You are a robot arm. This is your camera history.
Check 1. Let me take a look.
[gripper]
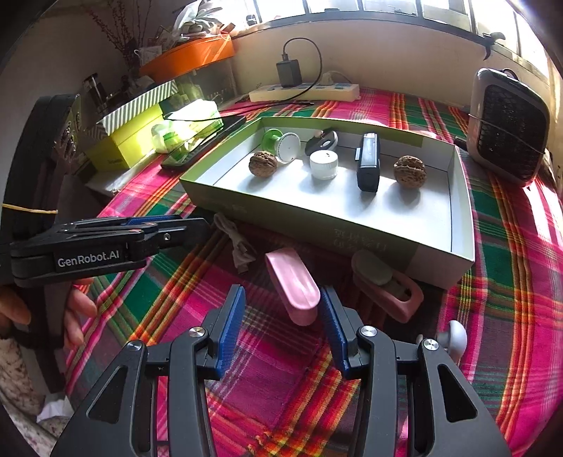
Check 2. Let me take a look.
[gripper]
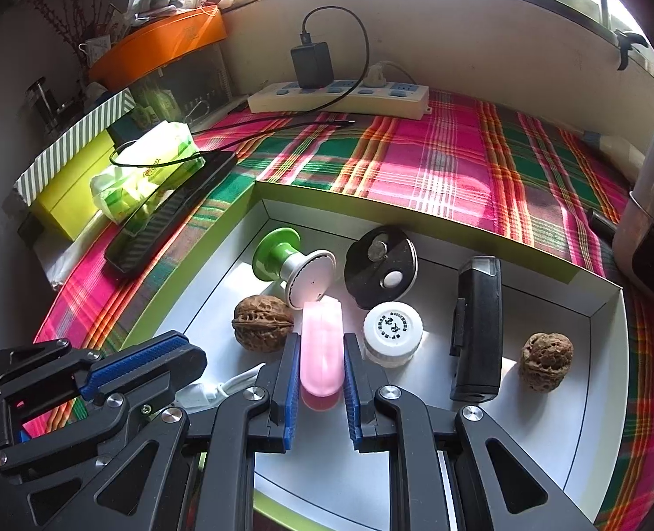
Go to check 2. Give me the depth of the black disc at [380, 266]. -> 13.0 centimeters from the camera.
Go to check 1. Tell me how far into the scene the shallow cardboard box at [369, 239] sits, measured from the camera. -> 11.4 centimeters from the camera.
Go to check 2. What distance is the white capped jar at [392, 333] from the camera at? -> 10.9 centimeters from the camera.
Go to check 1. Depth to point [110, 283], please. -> About 17.1 centimeters from the camera.
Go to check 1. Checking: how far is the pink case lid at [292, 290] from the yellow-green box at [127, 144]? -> I get 45.3 centimeters.
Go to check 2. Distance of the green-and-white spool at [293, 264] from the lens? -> It's 12.8 centimeters away.
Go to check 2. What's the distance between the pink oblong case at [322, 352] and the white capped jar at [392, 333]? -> They're about 3.1 centimeters apart.
